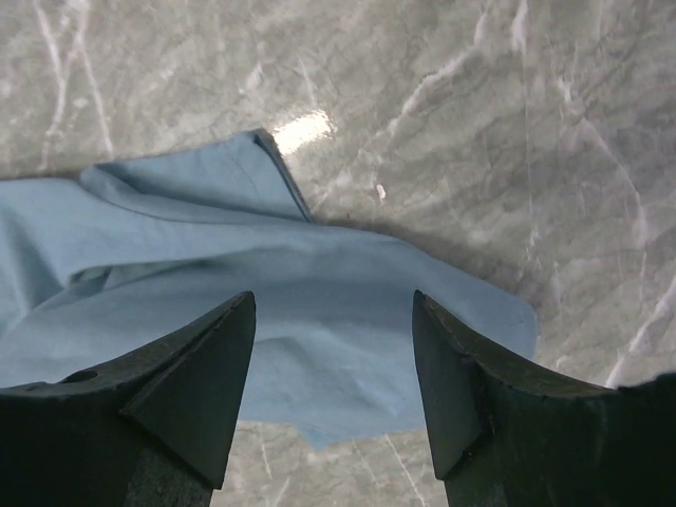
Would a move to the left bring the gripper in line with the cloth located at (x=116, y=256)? Yes
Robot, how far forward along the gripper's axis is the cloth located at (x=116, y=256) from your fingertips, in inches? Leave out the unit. 2.5
